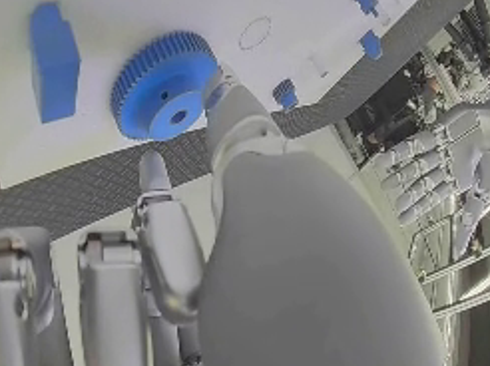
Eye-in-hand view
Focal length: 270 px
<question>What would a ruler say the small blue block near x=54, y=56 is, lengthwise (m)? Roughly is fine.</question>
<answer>approximately 0.03 m</answer>
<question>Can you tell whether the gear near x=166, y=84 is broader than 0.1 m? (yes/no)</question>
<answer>no</answer>
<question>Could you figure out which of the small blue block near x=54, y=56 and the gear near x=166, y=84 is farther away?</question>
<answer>the gear</answer>
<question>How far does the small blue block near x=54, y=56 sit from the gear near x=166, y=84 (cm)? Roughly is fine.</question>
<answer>approximately 6 cm</answer>
